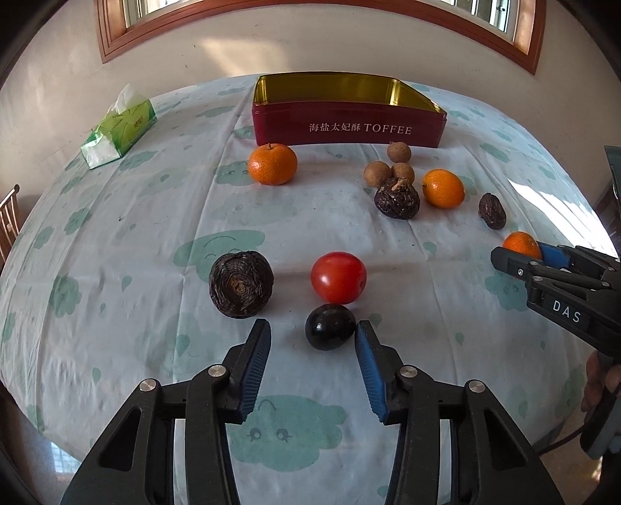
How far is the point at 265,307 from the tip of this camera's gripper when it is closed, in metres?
0.03

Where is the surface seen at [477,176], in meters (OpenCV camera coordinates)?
(0.201, -0.105, 0.225)

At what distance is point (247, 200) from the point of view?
0.624 ft

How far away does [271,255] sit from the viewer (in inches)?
6.30

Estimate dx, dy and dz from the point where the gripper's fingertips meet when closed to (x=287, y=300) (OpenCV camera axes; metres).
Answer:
(-0.014, -0.012, 0.012)

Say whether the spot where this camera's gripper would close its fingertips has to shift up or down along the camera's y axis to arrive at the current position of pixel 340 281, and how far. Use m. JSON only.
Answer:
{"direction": "up", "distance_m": 0.025}

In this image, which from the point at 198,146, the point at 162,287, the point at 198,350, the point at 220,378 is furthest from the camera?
the point at 198,146

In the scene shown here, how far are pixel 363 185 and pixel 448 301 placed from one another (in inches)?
4.75

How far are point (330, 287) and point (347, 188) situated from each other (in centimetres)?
10.9

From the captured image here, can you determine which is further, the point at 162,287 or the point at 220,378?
the point at 162,287

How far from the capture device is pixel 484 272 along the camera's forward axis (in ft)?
0.50

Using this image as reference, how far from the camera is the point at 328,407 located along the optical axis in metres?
0.11

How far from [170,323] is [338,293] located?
10.8 centimetres

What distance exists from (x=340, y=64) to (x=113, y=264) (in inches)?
28.78

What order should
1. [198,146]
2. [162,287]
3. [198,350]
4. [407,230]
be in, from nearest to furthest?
1. [198,350]
2. [162,287]
3. [407,230]
4. [198,146]

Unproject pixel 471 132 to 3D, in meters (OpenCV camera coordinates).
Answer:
(0.283, -0.231, 0.305)

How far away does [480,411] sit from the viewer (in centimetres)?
4.9

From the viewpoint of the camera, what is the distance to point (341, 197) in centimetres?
19.2

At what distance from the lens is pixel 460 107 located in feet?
1.31

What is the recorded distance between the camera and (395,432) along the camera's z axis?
0.10 metres

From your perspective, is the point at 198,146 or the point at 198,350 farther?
the point at 198,146

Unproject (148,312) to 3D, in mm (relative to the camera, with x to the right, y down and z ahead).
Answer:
(-112, 34, 134)

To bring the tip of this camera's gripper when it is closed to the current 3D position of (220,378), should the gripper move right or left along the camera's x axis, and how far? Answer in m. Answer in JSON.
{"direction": "left", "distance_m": 0.031}

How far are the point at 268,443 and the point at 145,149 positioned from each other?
38.4 cm

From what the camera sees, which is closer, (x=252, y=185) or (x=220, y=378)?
(x=220, y=378)

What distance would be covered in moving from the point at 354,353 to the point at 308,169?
167 mm

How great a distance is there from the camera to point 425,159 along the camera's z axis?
23.4 cm
